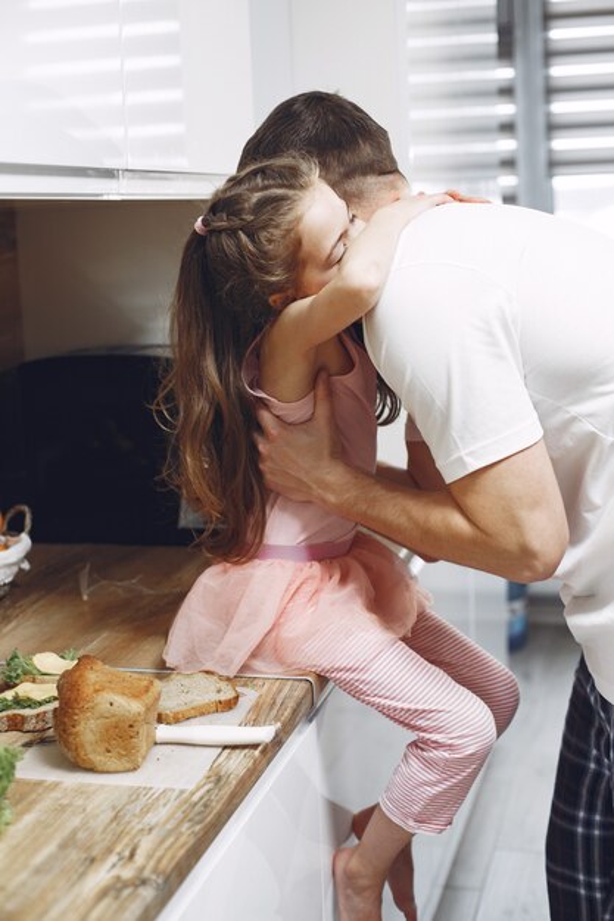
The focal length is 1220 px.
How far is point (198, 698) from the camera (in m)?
1.315
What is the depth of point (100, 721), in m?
1.163
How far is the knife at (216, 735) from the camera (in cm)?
122.6
